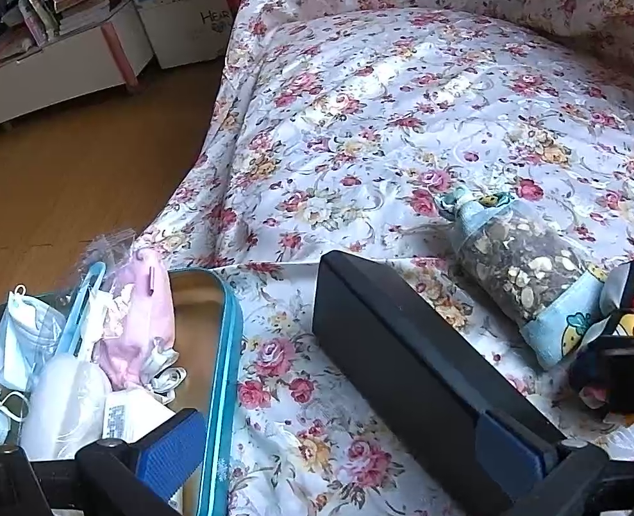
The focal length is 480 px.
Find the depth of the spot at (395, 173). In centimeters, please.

39.3

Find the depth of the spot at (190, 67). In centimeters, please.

155.1

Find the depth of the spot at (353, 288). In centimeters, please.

25.0

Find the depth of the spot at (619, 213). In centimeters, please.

32.7

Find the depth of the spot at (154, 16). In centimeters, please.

140.7

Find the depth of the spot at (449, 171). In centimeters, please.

38.7

